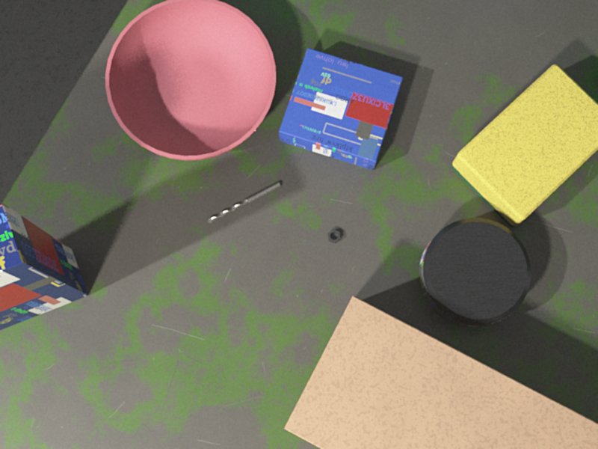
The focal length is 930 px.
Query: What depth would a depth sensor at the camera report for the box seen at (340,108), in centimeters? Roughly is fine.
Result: 76 cm, roughly.
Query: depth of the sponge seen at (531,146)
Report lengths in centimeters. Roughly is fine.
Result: 74 cm, roughly.
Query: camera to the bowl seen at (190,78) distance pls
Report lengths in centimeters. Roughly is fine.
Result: Depth: 79 cm.
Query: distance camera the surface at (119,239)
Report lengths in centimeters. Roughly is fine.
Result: Depth: 77 cm.
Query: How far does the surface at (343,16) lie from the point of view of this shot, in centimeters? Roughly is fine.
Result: The surface at (343,16) sits about 80 cm away.
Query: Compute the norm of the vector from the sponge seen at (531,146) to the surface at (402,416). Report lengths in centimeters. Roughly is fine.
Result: approx 24 cm
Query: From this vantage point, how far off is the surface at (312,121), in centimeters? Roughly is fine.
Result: That's 76 cm.
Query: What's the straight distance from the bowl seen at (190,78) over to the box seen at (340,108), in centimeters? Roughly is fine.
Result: I'd say 13 cm.
